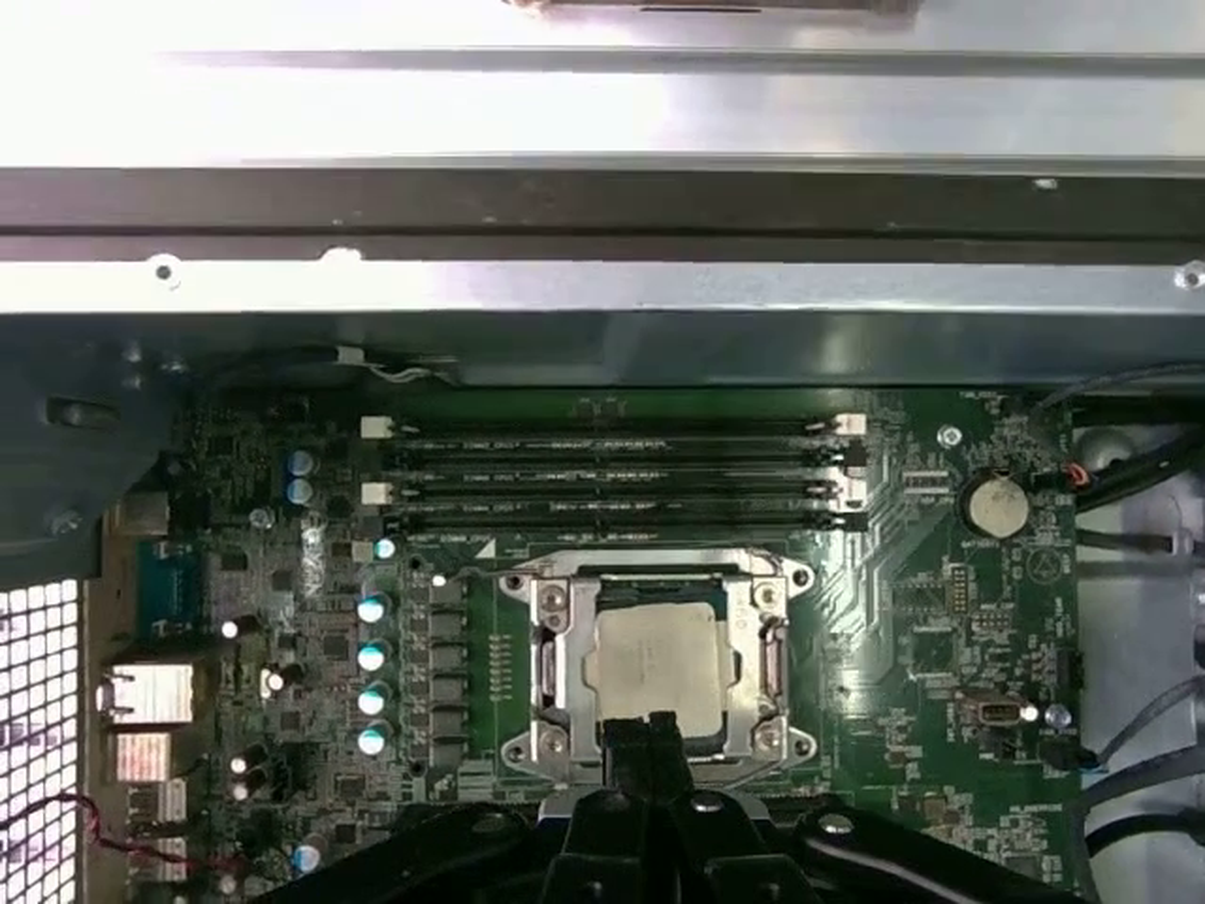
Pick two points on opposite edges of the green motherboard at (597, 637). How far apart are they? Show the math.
Actual span ≈ 28.1 cm
Edges: (227, 643), (1076, 631)
Span in the image = √((1076 − 227)² + (643 − 631)²) = 849 px
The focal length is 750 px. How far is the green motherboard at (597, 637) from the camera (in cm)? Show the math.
Depth = focal length × actual span ÷ span in the image = 750 × 28.1 ÷ 849 = 24.8 cm
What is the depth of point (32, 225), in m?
0.094
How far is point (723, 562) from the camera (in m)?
0.244
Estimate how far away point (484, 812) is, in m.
0.108
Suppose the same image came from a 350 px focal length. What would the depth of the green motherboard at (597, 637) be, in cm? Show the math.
Depth = focal length × actual span ÷ span in the image = 350 × 28.1 ÷ 849 = 11.6 cm
